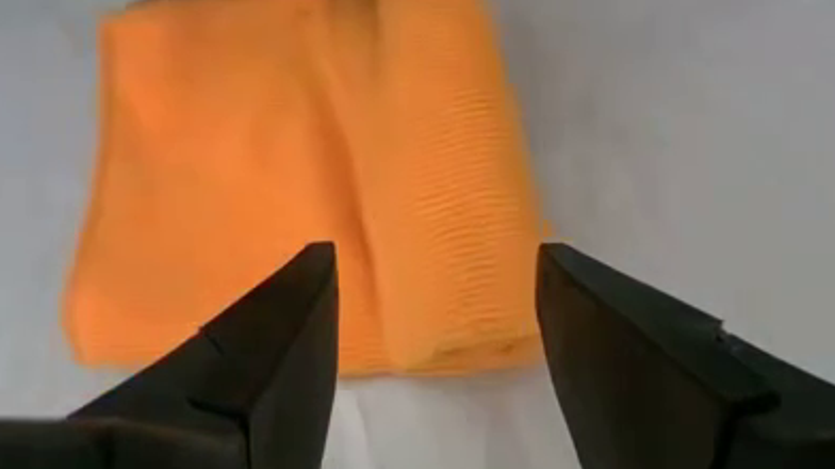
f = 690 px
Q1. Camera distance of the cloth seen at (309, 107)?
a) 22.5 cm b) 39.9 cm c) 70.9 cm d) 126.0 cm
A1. a)

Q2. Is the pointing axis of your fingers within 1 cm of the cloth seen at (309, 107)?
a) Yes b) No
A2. b)

